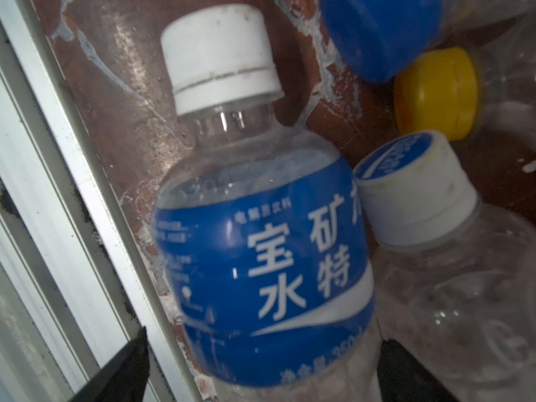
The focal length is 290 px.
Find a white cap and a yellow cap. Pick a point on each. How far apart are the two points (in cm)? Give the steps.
White cap: at (217, 51), depth ≈ 7.4 cm
Yellow cap: at (437, 84), depth ≈ 8.9 cm
Difference in the image plane ≈ 6.7 cm
Depth difference = 8.9 − 7.4 = 1.5 cm
Total distance = √(difference in the image plane² + depth difference²) = √(6.7² + 1.5²) = 6.9 cm
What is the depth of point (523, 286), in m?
0.07
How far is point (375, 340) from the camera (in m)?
0.09
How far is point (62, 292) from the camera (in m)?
0.14
